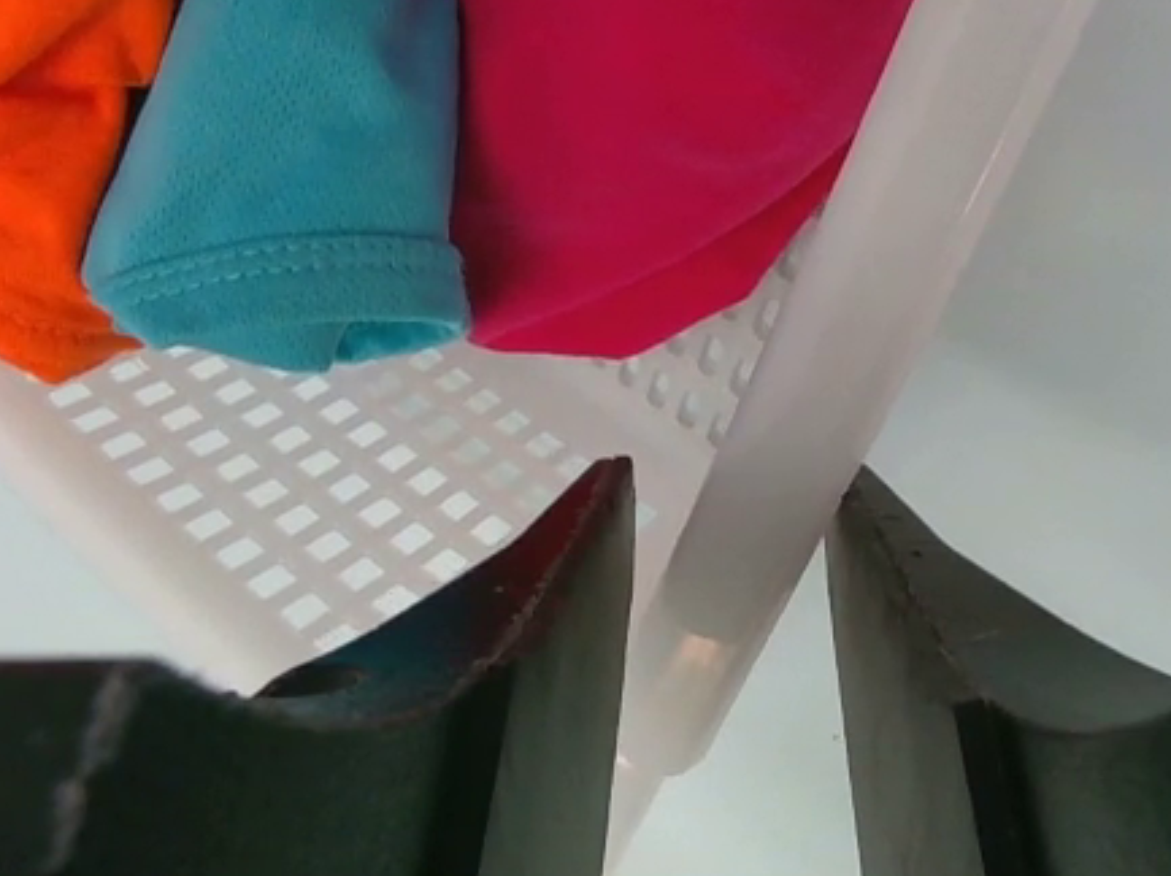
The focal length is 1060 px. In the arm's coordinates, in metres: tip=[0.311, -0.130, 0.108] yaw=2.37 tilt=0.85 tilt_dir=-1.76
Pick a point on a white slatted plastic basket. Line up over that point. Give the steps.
White slatted plastic basket: pixel (271, 509)
Spot straight below the gripper: (955, 367)
Offset right in the image ~ -0.121 m
Offset up in the image ~ -0.029 m
Image right, in the arm's axes = (cos(yaw), sin(yaw)) = (cos(2.37), sin(2.37)) = (-0.717, 0.697)
Image up, in the arm's axes = (-sin(yaw), cos(yaw)) = (-0.697, -0.717)
Move = offset right * image right + offset up * image up = -0.121 * (-0.717, 0.697) + (-0.029) * (-0.697, -0.717) = (0.107, -0.064) m
Target = tip + move = (0.311, -0.130) + (0.107, -0.064) = (0.418, -0.194) m
Distance to move = sqrt(0.107**2 + (-0.064)**2) = 0.125 m
Lined up before the move (within 0.02 m)? 0.125 >= 0.02, so no
